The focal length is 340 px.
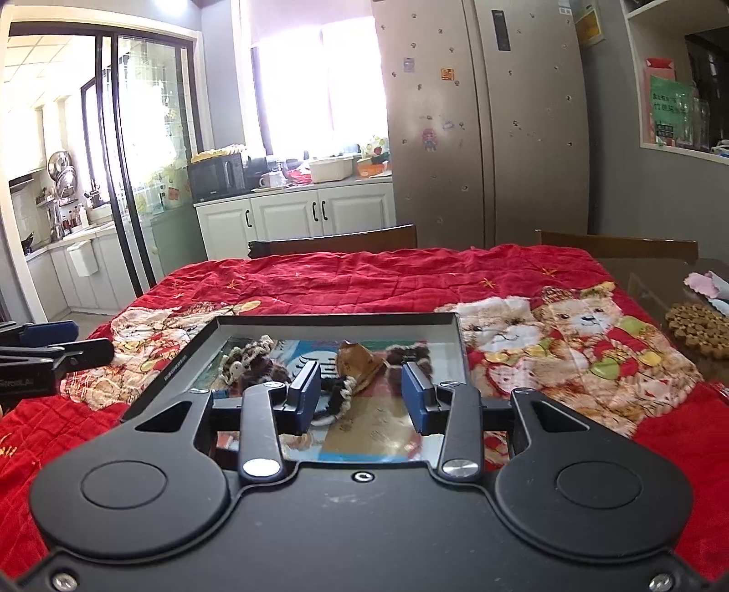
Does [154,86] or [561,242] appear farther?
[154,86]

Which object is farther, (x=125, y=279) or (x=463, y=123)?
(x=125, y=279)

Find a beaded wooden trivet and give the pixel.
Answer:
[697,328]

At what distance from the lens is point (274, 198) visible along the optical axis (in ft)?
6.42

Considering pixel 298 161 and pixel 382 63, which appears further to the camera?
pixel 298 161

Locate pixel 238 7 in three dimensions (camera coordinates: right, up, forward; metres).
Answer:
(-0.929, 2.101, 1.781)

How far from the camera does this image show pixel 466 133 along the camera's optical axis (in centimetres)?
128.1

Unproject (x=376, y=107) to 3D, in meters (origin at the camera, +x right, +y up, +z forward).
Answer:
(0.095, 1.191, 2.041)

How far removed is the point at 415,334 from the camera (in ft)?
1.29

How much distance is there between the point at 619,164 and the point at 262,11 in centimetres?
253.1

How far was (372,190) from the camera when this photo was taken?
6.004 feet

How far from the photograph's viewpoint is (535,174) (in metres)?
1.29

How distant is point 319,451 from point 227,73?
2.65 meters

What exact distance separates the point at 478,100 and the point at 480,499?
1495 millimetres

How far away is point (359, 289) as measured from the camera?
1.826 feet

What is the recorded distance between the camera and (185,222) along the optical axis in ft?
7.20

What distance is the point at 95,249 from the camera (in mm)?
2235

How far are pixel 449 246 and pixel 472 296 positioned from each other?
1.05m
